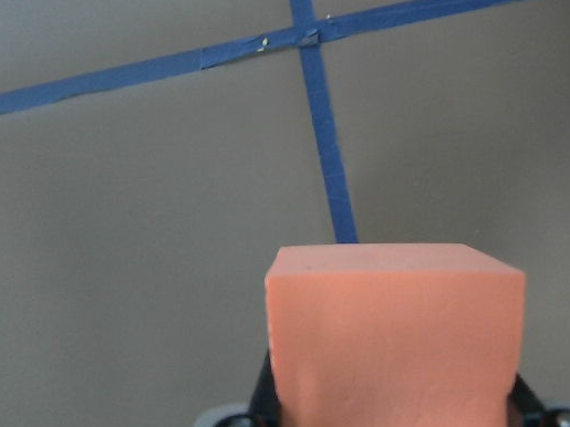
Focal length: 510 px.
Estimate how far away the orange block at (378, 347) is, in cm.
11.9
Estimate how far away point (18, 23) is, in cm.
23.8
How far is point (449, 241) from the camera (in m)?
0.233
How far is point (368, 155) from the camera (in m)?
0.232
